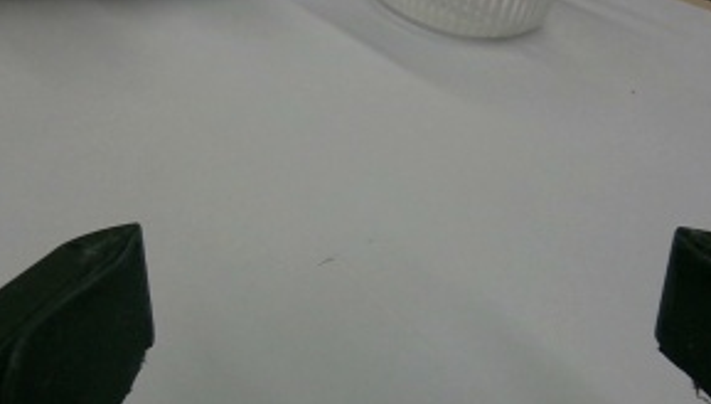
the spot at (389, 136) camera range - 251 millimetres
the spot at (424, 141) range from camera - 251 millimetres
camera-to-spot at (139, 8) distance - 328 millimetres
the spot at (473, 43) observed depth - 330 millimetres
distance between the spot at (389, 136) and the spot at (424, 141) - 16 millimetres
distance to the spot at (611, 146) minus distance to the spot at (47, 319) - 198 millimetres
